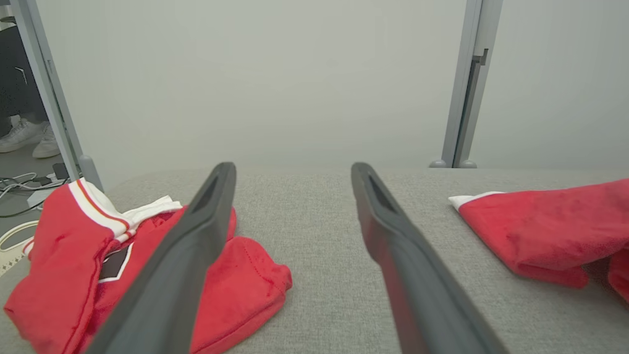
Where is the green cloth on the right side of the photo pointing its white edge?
The cloth on the right is red, not green, and its white edge is toward the left.
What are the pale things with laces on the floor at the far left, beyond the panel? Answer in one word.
Shoes
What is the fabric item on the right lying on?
A grey surface
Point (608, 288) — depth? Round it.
25 cm
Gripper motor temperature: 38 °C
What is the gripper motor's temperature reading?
38 °C
